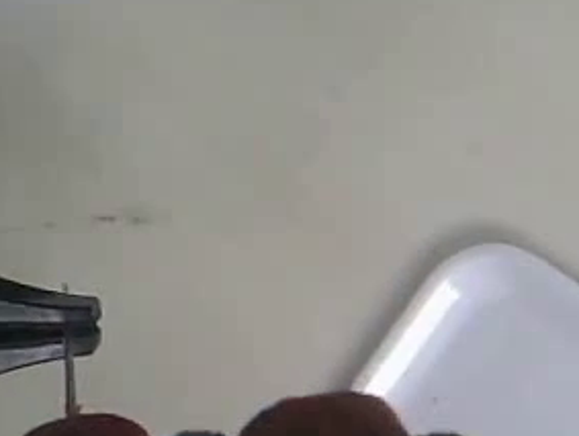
distance from camera to pixel (492, 236), in cm? Roughly is fine. Say it as you would aloud.
Thirty-seven centimetres
How much greater is the camera distance to pixel (373, 310) than to pixel (551, 434), in cm? Roughly is fine. Say it as you would aloud.
Seven centimetres
Distance of pixel (373, 269) from the lens, in cm? Roughly is fine. Say it as you would aloud.
Forty centimetres
Camera-to-pixel (352, 336) range, in cm? Roughly is fine. Say it as you would aloud.
Forty centimetres
Pixel (492, 236) from pixel (201, 197), distance, in cm? Roughly is fine. Say it as you would aloud.
Sixteen centimetres
How far is pixel (201, 197) from where the picture was taken, in cm? Roughly is fine. Say it as you would aloud.
Forty-nine centimetres
Depth estimate for pixel (199, 222), please. Report lengths in cm. Roughly is fine. Say it as you would aloud.
Forty-eight centimetres
